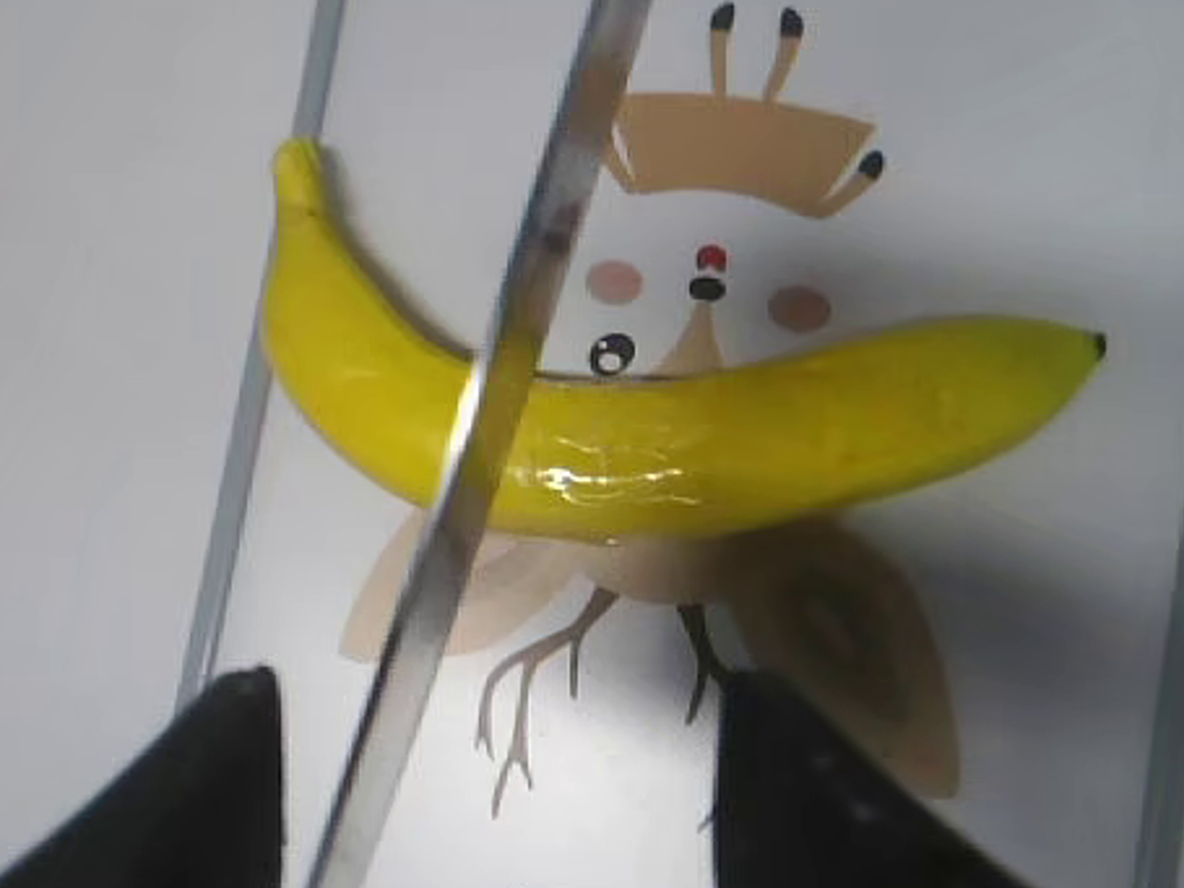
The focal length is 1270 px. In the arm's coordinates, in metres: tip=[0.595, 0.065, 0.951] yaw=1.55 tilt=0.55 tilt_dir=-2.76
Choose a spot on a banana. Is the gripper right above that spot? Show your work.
Banana: pixel (727, 441)
Where the gripper would land: (664, 680)
Gap right in the picture ≈ 0.016 m
Gap up in the picture ≈ 0.049 m
Picture right, in the arm's axes = (cos(yaw), sin(yaw)) = (cos(1.55), sin(1.55)) = (0.021, 1.000)
Picture up, in the arm's axes = (-sin(yaw), cos(yaw)) = (-1.000, 0.021)
Move = gap right × picture right + gap up × picture up = 0.016 × (0.021, 1.000) + 0.049 × (-1.000, 0.021) = (-0.049, 0.017) m
New position = tip + move = (0.595, 0.065) + (-0.049, 0.017) = (0.546, 0.082) m
Distance to move = √((-0.049)² + 0.017²) = 0.052 m
Lined up (within 0.02 m)? 0.052 ≥ 0.02, so no
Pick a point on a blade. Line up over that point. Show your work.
Blade: pixel (519, 339)
Where the gripper would land: (664, 680)
Gap right in the picture ≈ -0.033 m
Gap up in the picture ≈ 0.077 m
Picture right, in the arm's axes = (cos(yaw), sin(yaw)) = (cos(1.55), sin(1.55)) = (0.021, 1.000)
Picture up, in the arm's axes = (-sin(yaw), cos(yaw)) = (-1.000, 0.021)
Move = gap right × picture right + gap up × picture up = -0.033 × (0.021, 1.000) + 0.077 × (-1.000, 0.021) = (-0.078, -0.031) m
New position = tip + move = (0.595, 0.065) + (-0.078, -0.031) = (0.517, 0.034) m
Distance to move = √((-0.078)² + (-0.031)²) = 0.084 m
Already lined up (within 0.02 m)? 0.084 ≥ 0.02, so no
